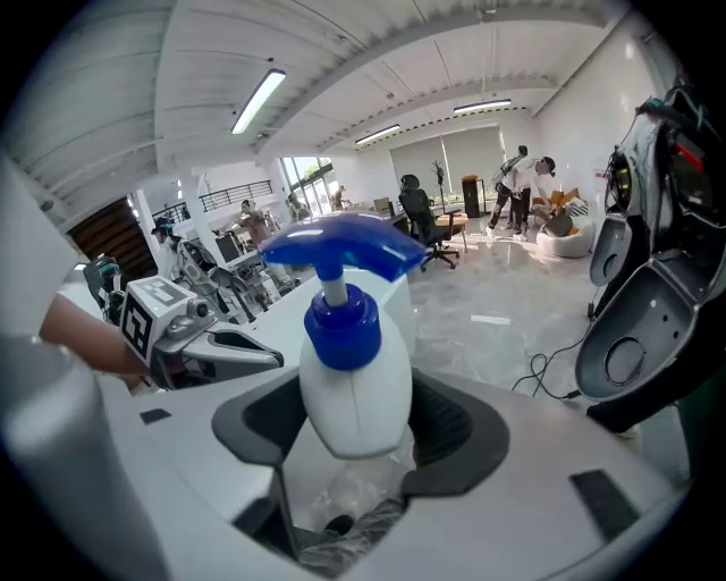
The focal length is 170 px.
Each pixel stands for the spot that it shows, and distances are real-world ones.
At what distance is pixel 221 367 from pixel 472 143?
6.329 meters

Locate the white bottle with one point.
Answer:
(352, 385)

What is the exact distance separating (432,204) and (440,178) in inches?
36.30

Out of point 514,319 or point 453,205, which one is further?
point 453,205

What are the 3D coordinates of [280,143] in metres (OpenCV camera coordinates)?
(-1.834, -3.271, 3.052)

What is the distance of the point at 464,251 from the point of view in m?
2.398

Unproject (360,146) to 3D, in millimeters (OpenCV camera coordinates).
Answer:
(-25, -4787, 4959)

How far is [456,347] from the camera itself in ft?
3.543

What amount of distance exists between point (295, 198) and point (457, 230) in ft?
10.013

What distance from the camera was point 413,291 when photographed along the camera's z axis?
1.871 m

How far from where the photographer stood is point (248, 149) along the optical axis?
2.589 metres

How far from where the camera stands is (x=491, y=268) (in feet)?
5.866

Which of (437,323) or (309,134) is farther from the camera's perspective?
(309,134)

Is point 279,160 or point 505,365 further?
point 279,160

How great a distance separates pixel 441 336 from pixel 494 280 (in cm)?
99.3

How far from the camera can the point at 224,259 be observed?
2832 millimetres

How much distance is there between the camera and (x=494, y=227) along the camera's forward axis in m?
2.715

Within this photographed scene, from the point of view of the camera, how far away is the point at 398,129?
3.975m
